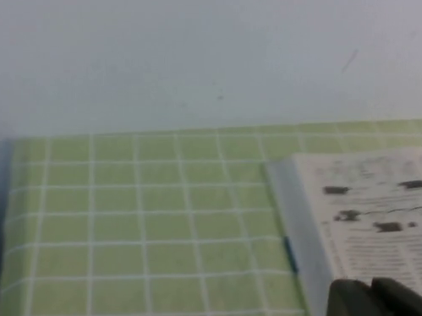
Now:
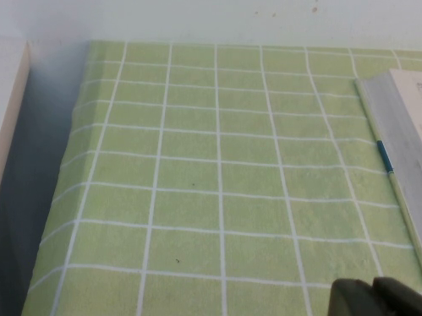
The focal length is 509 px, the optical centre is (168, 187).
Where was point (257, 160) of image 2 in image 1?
[178, 271]
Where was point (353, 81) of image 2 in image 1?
[261, 165]
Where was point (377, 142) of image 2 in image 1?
[284, 238]
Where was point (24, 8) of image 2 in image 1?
out of view
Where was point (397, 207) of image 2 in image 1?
[300, 312]
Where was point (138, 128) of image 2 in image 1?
[65, 243]
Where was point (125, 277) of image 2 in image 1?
out of view
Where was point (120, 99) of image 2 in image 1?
[47, 209]
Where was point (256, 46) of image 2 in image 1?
[173, 129]
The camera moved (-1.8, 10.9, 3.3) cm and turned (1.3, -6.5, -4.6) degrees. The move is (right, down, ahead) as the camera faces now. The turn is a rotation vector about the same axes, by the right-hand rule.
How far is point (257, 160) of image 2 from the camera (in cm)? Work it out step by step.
In image 1: (178, 271)
Lens distortion: small
Corrected for the turn = (178, 271) rotated by (-1.3, 6.5, 4.6) degrees = (229, 287)
Parallax in y = 287 − 160 = 127 px
Pixels from centre = 287 − 187 = 100 px
Depth = (focal length × move down − pixels from centre × move ahead) / parallax = (509 × 10.9 − 100 × 3.3) / 127 = (5548.1 − 330) / 127 = 5218.1 / 127 = 41.1 cm
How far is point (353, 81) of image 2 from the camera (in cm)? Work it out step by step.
In image 1: (261, 165)
Lens distortion: small
Corrected for the turn = (261, 165) rotated by (-1.3, 6.5, 4.6) degrees = (323, 186)
Parallax in y = 186 − 81 = 105 px
Pixels from centre = 186 − 187 = -1 px
Depth = (focal length × move down − pixels from centre × move ahead) / parallax = (509 × 10.9 − (-1) × 3.3) / 105 = (5548.1 − (-3.3)) / 105 = 5551.4 / 105 = 52.9 cm
